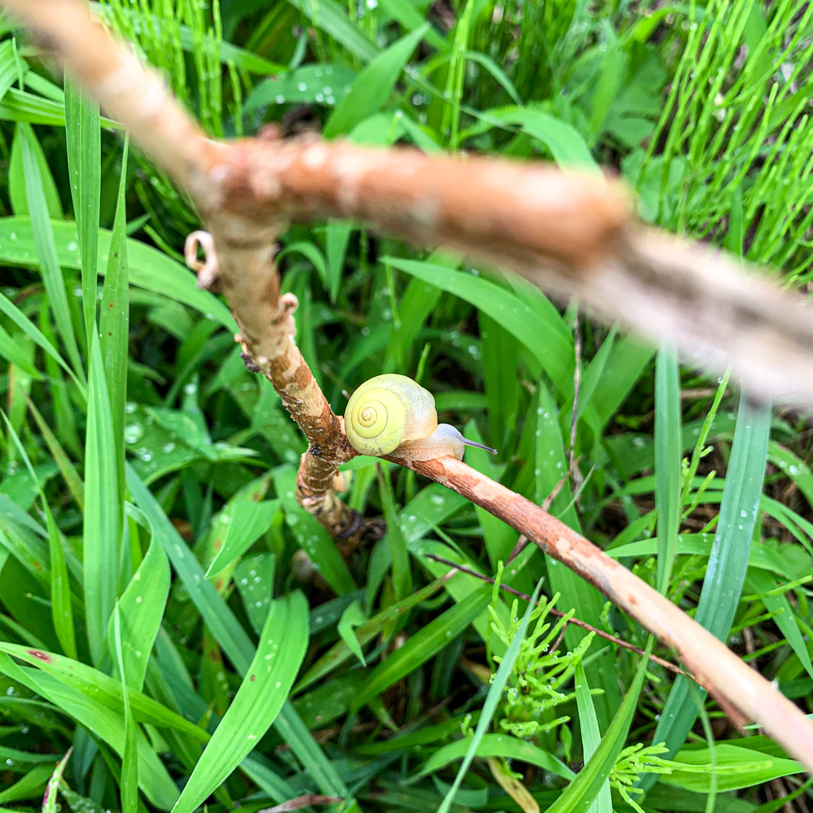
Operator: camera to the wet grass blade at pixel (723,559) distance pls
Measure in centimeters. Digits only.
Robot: 26.2
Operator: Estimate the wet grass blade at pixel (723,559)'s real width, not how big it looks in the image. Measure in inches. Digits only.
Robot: 0.5
